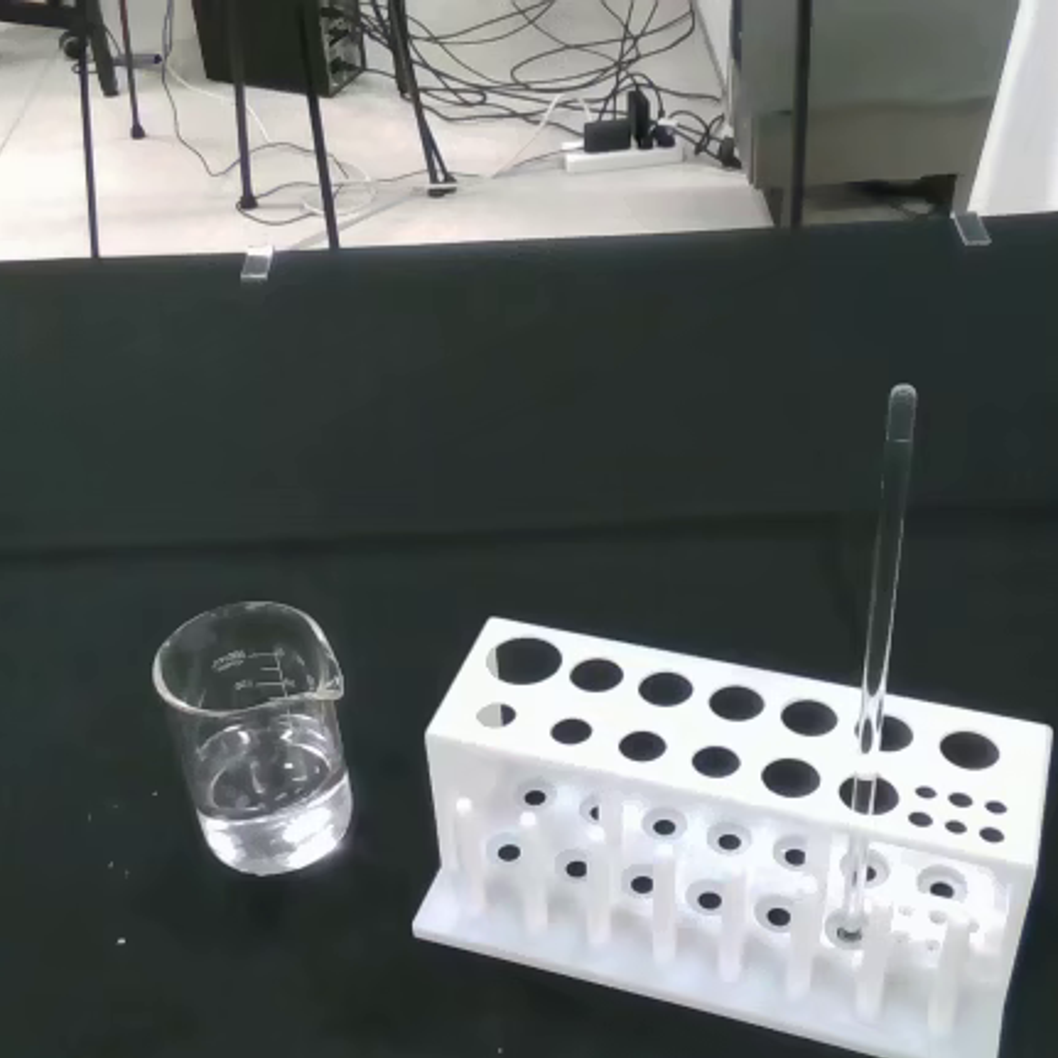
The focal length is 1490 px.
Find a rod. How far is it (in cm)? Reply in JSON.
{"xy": [904, 398], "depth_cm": 45.3}
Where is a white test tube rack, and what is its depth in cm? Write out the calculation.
Location: (649, 828)
Edges: (432, 785), (1023, 906)
Size in pixels = √((1023 − 432)² + (906 − 785)²) = 603 px
Real size ≈ 22.5 cm
Distance = focal length × real size ÷ size in pixels = 1490 × 22.5 ÷ 603 = 55.6 cm
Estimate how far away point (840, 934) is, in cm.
59.4
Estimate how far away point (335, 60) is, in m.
3.140
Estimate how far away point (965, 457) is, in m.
0.845
